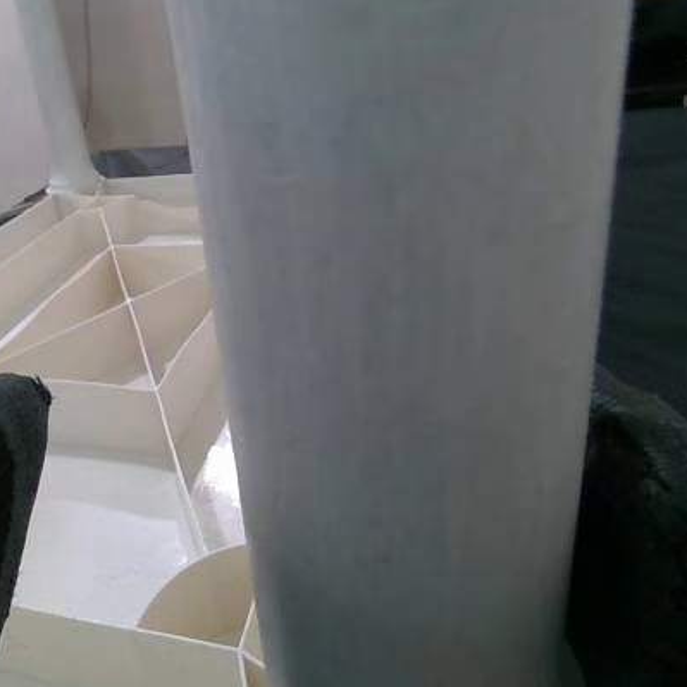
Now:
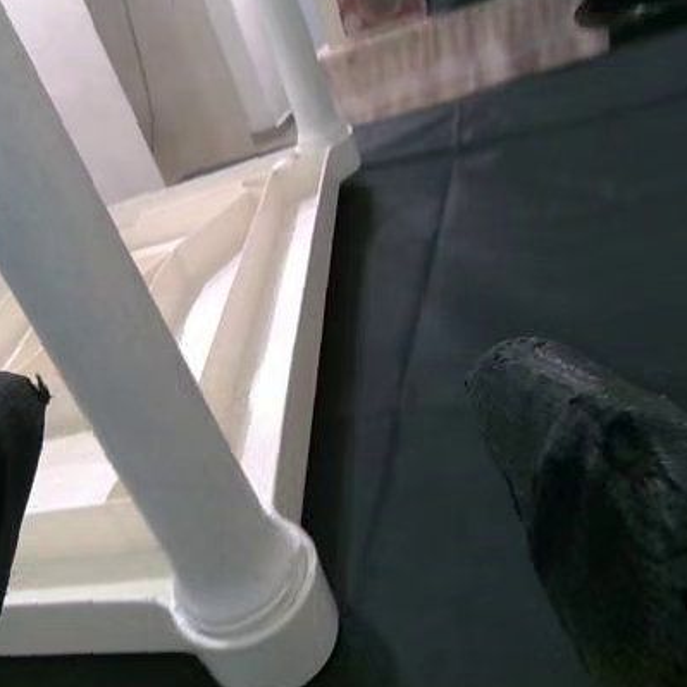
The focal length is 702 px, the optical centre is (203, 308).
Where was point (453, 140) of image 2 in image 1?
hidden
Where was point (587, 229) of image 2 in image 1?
hidden
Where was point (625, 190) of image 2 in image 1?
hidden
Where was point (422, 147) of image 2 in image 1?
hidden
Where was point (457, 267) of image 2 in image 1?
hidden
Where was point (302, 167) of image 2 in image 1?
hidden
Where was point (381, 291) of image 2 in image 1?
hidden
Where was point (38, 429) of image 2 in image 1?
on the gripper
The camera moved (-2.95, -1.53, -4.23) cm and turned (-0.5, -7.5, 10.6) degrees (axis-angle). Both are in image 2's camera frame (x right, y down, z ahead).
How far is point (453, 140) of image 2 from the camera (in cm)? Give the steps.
In image 1: hidden, so can't triangulate
Depth by eye ≈ 63.6 cm
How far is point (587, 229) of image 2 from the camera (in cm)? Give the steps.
In image 1: hidden, so can't triangulate
Depth by eye ≈ 41.8 cm
